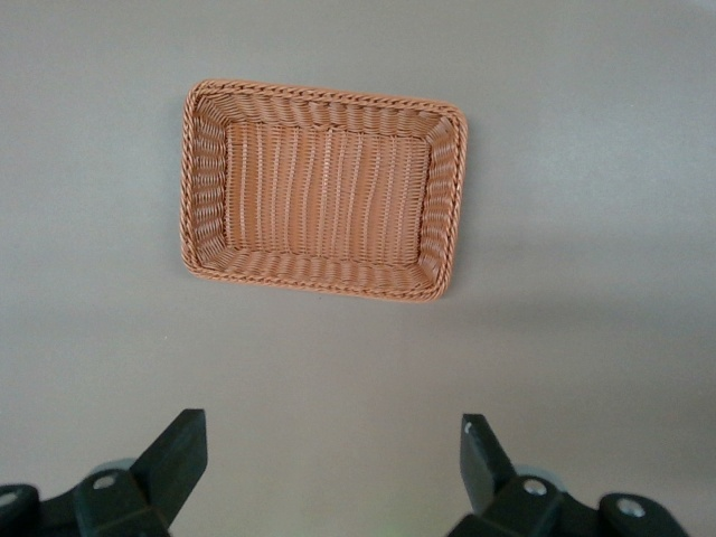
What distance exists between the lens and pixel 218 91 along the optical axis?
0.524 metres

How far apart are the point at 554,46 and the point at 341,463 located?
0.658 metres

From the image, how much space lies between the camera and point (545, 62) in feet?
1.844

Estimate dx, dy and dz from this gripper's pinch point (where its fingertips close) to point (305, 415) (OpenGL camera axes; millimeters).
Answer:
(-73, -151, -485)

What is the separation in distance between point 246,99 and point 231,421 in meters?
0.460

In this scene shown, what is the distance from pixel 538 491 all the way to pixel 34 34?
0.765 meters

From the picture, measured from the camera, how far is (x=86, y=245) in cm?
61.7

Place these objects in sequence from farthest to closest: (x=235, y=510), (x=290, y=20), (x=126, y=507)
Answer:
(x=235, y=510)
(x=290, y=20)
(x=126, y=507)

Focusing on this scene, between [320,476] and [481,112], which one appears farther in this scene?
[320,476]

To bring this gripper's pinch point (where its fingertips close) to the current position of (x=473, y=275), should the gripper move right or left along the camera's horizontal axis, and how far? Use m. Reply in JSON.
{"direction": "right", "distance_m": 0.168}

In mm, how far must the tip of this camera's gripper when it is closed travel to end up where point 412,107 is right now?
446

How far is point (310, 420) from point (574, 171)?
0.516 metres

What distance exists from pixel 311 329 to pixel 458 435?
0.272 m

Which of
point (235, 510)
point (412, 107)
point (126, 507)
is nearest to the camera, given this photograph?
point (126, 507)

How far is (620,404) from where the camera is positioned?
0.633 metres

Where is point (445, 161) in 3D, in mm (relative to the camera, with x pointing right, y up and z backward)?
(107, 141, -549)

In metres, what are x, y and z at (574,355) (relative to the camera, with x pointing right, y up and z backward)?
(0.308, -0.118, -0.624)

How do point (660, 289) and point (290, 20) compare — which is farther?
point (660, 289)

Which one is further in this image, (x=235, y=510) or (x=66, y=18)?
(x=235, y=510)

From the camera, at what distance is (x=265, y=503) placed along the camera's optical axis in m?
0.675

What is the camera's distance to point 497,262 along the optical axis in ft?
1.986

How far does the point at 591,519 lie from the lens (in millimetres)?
100

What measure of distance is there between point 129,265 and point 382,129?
0.406 metres

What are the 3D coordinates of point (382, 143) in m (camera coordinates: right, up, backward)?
(0.027, 0.174, -0.581)

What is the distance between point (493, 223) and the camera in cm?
59.7

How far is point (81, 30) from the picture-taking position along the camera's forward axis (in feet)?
1.872

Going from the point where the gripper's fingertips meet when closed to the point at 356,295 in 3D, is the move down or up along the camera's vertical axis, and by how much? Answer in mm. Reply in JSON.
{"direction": "up", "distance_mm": 33}
